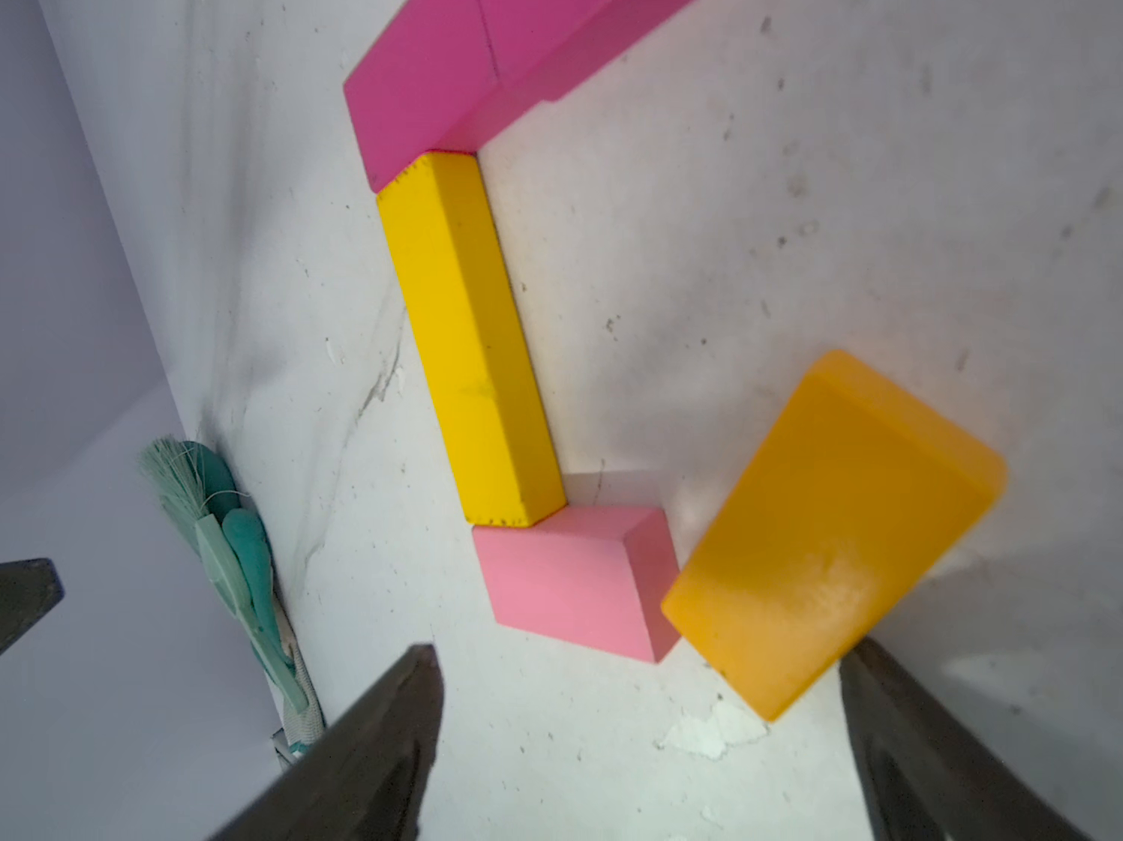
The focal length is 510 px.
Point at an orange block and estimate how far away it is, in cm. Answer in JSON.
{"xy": [835, 535], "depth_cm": 8.2}
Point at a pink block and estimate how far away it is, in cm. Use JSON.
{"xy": [580, 588], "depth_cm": 12.4}
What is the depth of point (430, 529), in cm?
19.8
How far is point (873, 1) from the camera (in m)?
0.074
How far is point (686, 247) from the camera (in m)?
0.102
